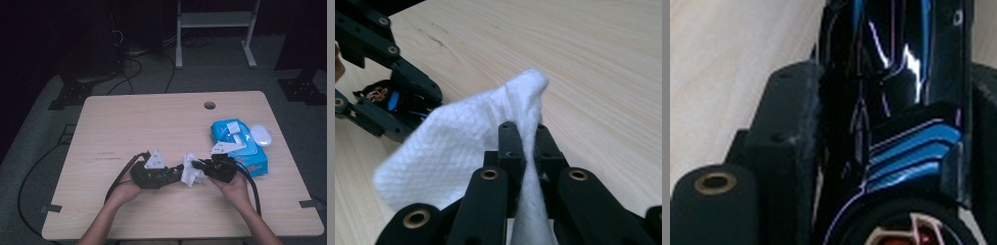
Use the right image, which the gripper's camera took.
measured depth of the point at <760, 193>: 72 millimeters
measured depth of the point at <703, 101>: 165 millimeters
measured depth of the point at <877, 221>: 79 millimeters
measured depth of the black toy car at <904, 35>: 89 millimeters
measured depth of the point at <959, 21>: 89 millimeters
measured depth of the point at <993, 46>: 162 millimeters
